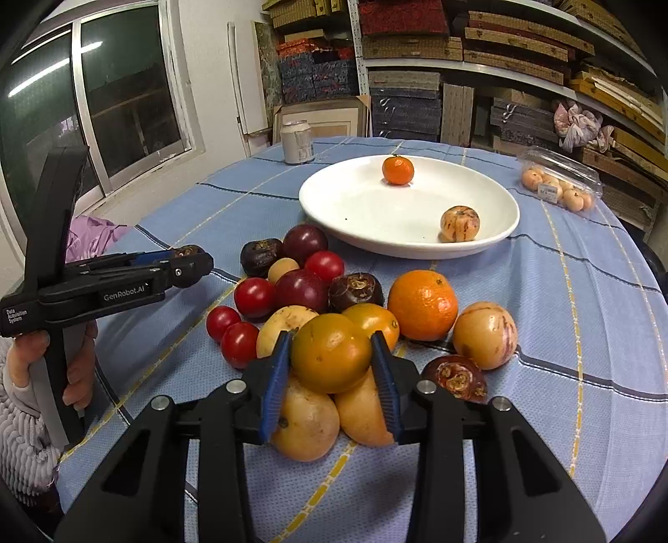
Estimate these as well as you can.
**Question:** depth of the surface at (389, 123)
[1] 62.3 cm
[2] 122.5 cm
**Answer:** [2]

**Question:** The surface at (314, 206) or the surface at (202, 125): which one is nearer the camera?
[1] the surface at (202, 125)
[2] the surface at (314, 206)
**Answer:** [2]

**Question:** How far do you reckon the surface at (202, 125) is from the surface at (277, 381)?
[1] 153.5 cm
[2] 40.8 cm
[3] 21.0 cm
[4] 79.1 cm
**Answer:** [1]

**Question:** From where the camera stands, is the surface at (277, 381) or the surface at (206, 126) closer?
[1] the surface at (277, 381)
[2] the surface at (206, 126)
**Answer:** [1]

